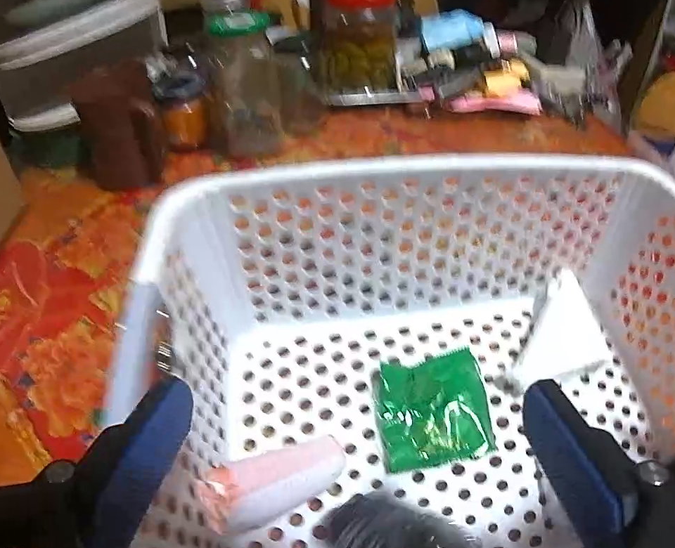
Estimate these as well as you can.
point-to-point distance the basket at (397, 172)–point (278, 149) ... 0.26 m
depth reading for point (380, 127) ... 0.48 m
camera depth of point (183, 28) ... 0.74 m
